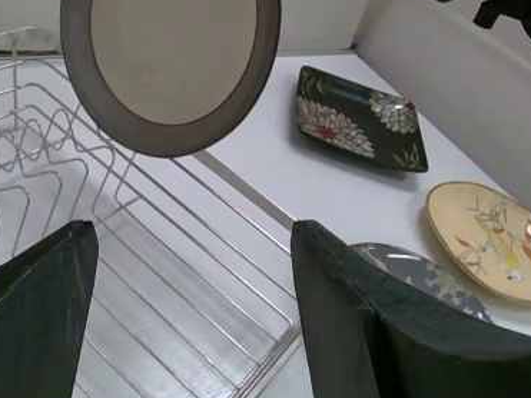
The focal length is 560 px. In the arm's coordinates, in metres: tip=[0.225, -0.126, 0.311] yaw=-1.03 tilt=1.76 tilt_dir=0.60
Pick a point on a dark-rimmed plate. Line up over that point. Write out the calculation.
Dark-rimmed plate: at (169, 10)
Where the gripper would land: below the picture
Gap right in the picture ≈ -0.006 m
Gap up in the picture ≈ 0.317 m
Picture right, in the arm's axes = (cos(yaw), sin(yaw)) = (cos(-1.03), sin(-1.03)) = (0.515, -0.857)
Picture up, in the arm's axes = (-sin(yaw), cos(yaw)) = (0.857, 0.515)
Move = gap right × picture right + gap up × picture up = -0.006 × (0.515, -0.857) + 0.317 × (0.857, 0.515) = (0.269, 0.168) m
Target = tip + move = (0.225, -0.126) + (0.269, 0.168) = (0.494, 0.042) m
Distance to move = √(0.269² + 0.168²) = 0.317 m
Lined up before moving (within 0.02 m)? 0.317 ≥ 0.02, so no
